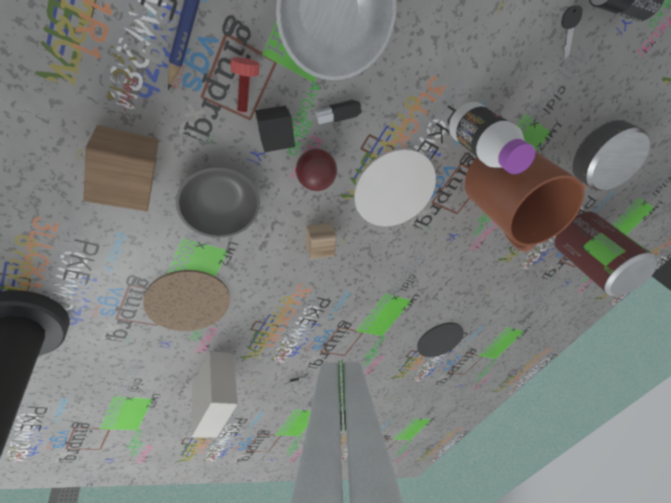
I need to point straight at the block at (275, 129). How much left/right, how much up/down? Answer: 53 mm to the left, 61 mm up
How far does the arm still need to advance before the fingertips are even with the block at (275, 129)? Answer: roughly 247 mm
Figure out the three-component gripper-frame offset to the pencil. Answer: 121 mm to the left, 133 mm up, 233 mm forward
